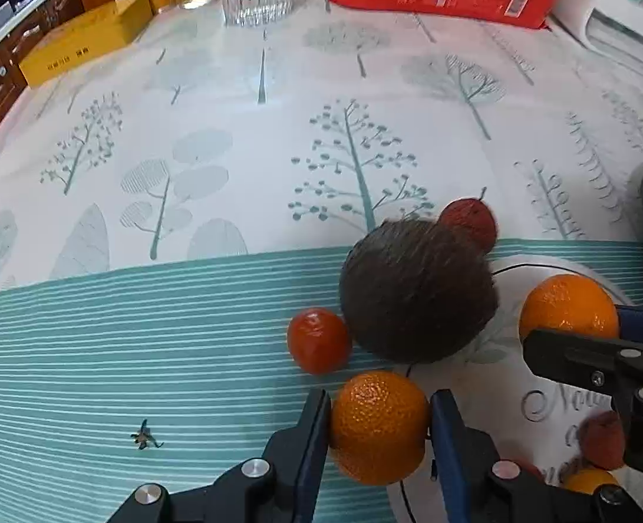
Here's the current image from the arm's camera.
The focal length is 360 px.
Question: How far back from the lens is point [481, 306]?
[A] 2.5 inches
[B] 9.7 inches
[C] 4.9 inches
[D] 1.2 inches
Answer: [C] 4.9 inches

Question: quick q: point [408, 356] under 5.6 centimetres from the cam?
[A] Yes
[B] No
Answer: [B] No

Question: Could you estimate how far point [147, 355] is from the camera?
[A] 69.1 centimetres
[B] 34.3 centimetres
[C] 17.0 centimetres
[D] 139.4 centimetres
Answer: [C] 17.0 centimetres

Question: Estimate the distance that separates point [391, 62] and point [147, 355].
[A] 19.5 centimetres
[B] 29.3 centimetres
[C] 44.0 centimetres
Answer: [B] 29.3 centimetres

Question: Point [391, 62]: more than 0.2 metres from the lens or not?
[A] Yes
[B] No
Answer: [A] Yes

